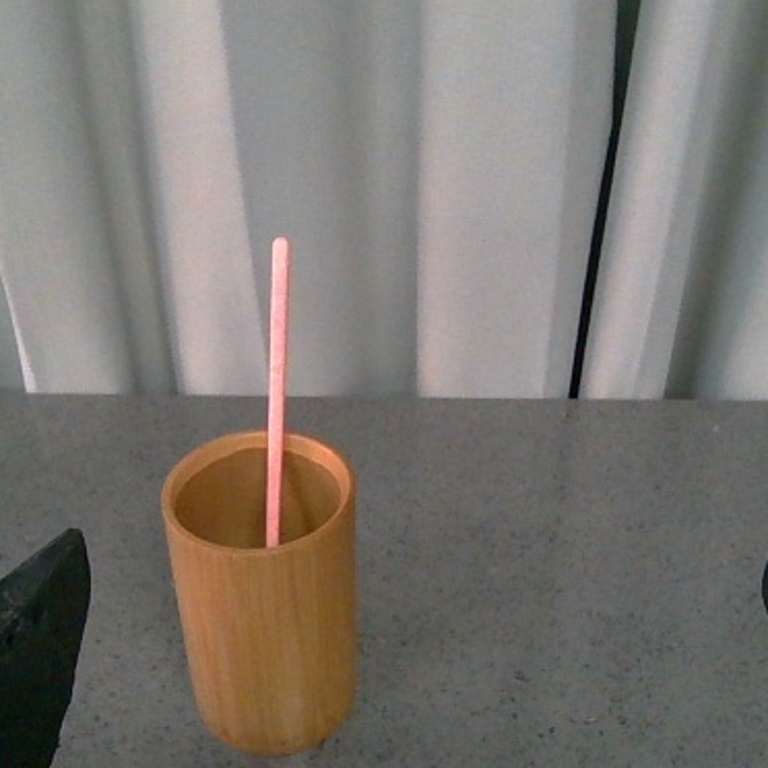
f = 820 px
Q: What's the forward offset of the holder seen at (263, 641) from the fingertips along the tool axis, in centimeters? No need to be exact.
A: 16 centimeters
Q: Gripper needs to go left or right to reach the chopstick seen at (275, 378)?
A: left
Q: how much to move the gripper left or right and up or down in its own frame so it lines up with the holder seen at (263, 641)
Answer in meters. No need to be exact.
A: left: 0.04 meters, down: 0.20 meters
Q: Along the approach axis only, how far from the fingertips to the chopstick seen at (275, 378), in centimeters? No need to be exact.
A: 24 centimeters
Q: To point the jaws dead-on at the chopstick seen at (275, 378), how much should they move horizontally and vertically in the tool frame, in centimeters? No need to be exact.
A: left: 4 centimeters, down: 12 centimeters
